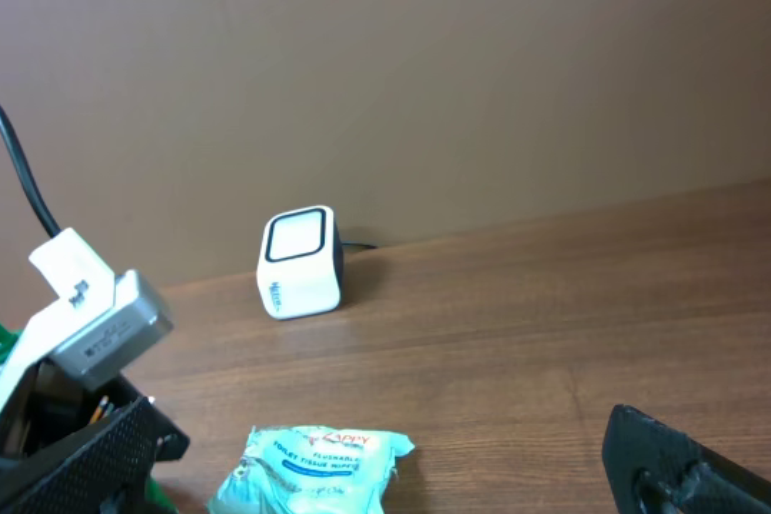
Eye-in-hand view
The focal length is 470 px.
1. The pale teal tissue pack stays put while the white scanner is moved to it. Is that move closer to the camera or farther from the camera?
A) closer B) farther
A
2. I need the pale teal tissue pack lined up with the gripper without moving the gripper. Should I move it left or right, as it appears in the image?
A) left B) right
B
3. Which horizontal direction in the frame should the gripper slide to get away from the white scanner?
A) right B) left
A
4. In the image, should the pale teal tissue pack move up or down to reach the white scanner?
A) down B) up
B
